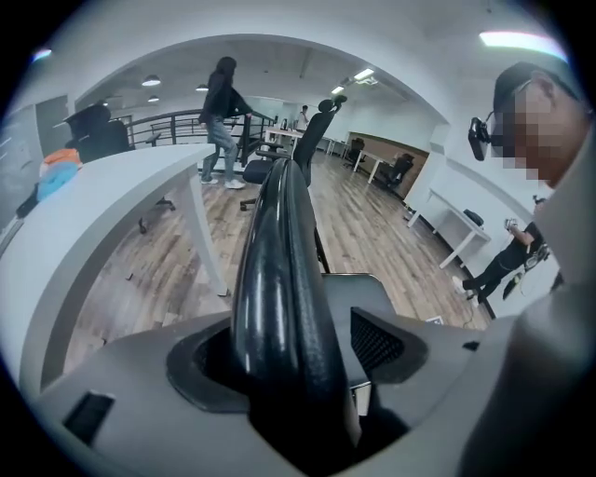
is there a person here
yes
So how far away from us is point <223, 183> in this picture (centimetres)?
178
